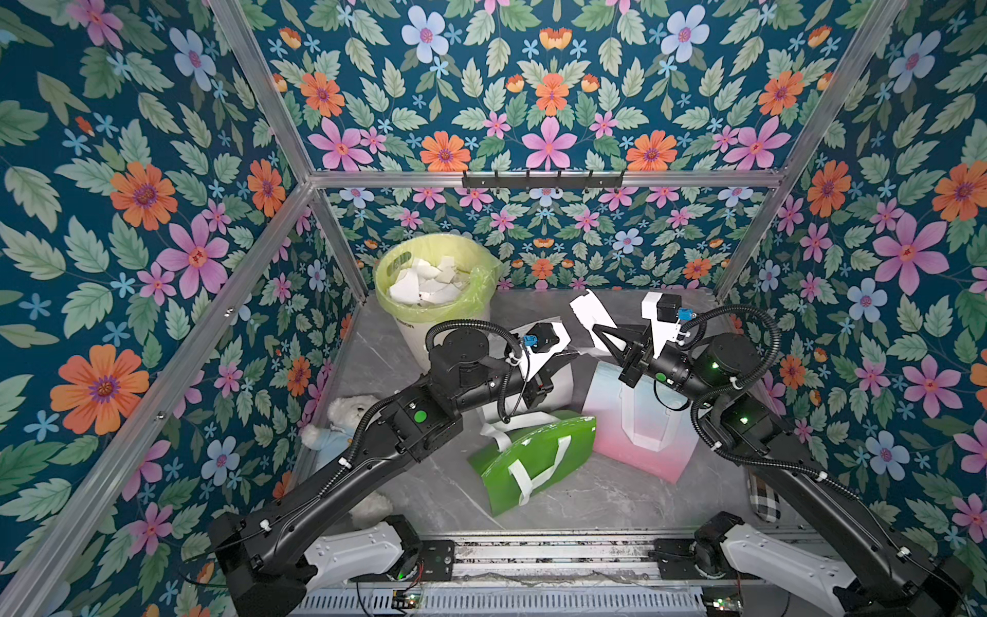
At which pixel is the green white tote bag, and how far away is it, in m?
(529, 455), 0.687 m
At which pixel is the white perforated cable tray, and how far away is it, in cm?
(647, 601), 71.3 cm
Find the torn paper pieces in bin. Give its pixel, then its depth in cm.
(442, 283), 90.7 cm
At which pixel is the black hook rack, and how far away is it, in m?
(496, 182), 0.928 m
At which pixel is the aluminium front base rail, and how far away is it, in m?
(495, 564), 0.765 m
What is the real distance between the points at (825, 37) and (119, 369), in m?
1.34
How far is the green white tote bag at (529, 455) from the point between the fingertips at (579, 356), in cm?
22.8
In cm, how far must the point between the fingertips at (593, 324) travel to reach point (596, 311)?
2.7
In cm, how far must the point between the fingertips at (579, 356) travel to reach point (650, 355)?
10.5
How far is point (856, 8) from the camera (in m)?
0.71
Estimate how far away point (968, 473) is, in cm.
58.2
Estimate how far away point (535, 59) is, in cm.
76.1
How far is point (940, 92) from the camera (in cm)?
61.4
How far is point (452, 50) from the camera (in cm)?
74.0
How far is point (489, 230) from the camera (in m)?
1.09
